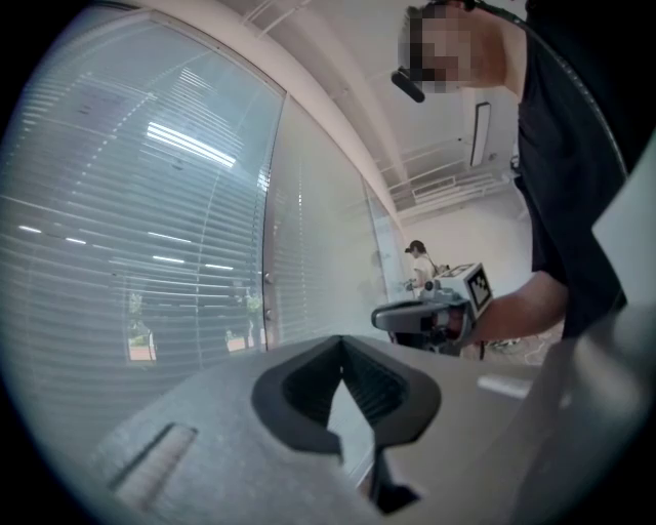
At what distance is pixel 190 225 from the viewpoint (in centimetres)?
28.5

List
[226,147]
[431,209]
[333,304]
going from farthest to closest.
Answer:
[431,209], [333,304], [226,147]

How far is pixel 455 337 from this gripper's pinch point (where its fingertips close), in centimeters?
18.1

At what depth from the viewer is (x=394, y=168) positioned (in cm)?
268.4

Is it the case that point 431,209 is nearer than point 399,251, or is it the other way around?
point 399,251

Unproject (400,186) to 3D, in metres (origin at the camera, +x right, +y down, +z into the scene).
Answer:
(1.488, -1.583, 2.988)

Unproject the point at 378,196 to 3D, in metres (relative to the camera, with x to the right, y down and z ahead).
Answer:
(0.666, -0.884, 2.022)

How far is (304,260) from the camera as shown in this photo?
0.566m

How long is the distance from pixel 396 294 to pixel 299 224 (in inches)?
50.27

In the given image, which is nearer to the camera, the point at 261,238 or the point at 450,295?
the point at 450,295

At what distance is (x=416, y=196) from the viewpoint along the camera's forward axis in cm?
271.2

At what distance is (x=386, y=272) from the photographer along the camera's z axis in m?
1.384

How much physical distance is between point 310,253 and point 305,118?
0.998 metres

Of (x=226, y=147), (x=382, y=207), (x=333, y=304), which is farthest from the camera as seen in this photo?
(x=382, y=207)

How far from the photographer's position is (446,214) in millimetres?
2857

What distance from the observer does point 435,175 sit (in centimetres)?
273.5

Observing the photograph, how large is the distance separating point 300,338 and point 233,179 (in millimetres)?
537

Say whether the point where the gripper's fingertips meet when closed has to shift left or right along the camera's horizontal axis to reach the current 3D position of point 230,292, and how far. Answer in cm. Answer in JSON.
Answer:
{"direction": "left", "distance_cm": 25.3}

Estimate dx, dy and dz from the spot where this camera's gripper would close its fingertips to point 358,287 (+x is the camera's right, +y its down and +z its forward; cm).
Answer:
(14.7, 10.5, 75.0)

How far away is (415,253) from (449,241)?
1821 mm

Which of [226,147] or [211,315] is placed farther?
[226,147]

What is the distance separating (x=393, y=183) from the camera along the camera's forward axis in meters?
3.127

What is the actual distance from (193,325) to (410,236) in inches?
147.54

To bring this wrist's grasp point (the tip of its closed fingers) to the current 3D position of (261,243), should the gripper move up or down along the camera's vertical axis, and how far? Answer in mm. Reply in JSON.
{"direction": "up", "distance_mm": 101}

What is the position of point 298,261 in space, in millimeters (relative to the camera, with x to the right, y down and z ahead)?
(-113, 8, 538)

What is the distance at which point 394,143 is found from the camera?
2.100 meters

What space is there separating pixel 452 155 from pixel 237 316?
3.772 meters
